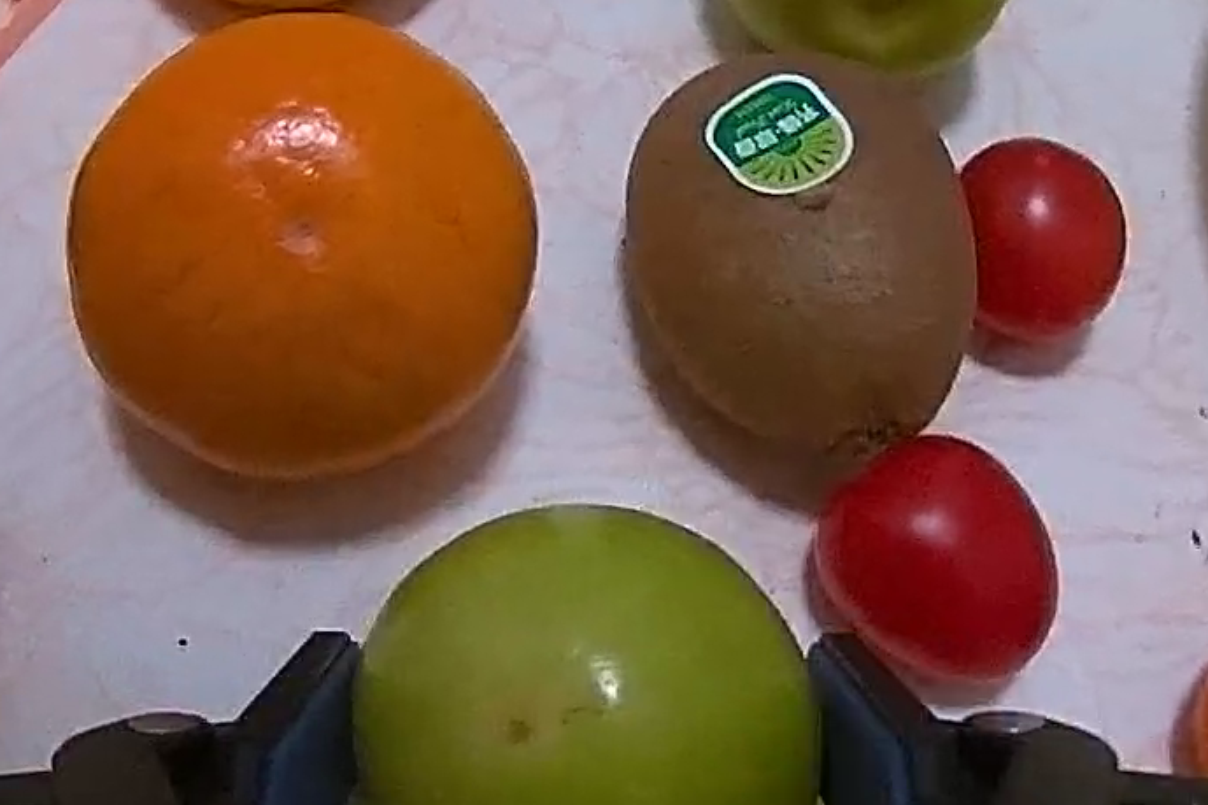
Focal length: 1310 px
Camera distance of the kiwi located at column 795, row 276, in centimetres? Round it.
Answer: 17 cm.
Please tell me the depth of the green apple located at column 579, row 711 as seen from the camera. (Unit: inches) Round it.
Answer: 4 in.
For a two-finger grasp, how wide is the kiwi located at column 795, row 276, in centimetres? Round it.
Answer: 5 cm.
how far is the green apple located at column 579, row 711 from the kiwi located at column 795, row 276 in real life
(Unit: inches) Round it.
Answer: 3 in.
